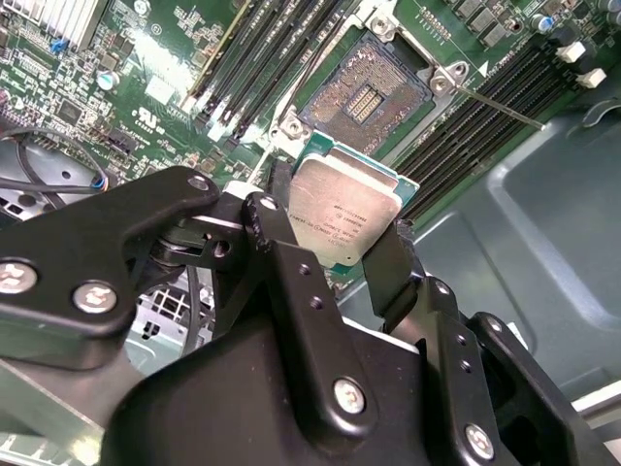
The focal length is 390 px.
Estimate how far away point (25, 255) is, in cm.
6.1
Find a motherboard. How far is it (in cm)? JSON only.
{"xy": [147, 108], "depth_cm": 22.3}
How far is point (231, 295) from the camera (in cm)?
10.4
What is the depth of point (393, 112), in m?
0.220
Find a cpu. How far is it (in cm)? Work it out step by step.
Pixel: (342, 216)
Edges: (291, 181), (384, 232)
Span in pixels = sqrt((384 - 291)**2 + (232 - 181)**2) = 106 px
Actual span ~ 4.2 cm
Depth = focal length * actual span / span in pixels = 390 * 4.2 / 106 = 15.5 cm
